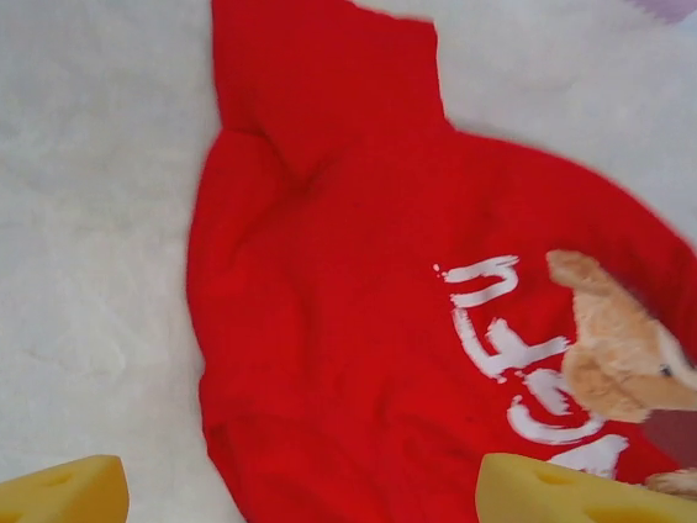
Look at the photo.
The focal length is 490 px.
The gap between the jaw tips and the red cloth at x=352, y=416 is about 22.2 centimeters.
